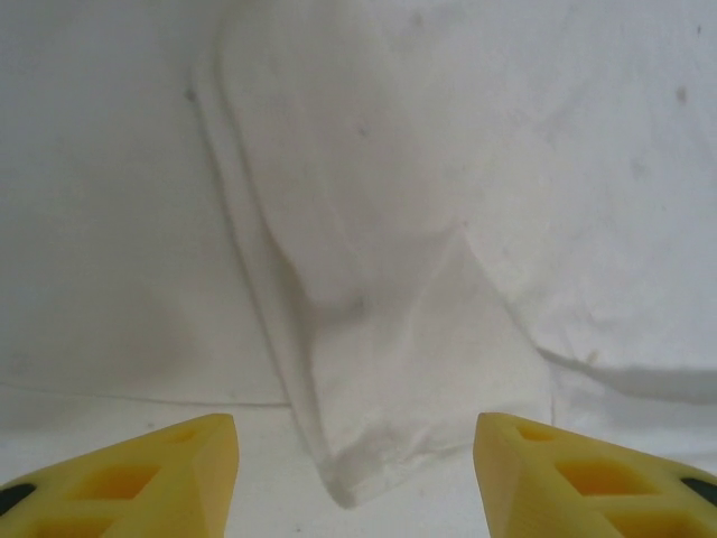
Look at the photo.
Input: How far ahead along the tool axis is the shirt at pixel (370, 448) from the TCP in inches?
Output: 1.3
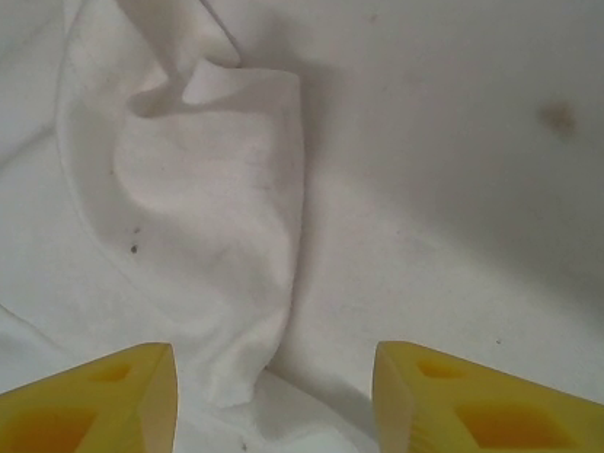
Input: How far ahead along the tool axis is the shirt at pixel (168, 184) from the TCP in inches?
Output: 2.8
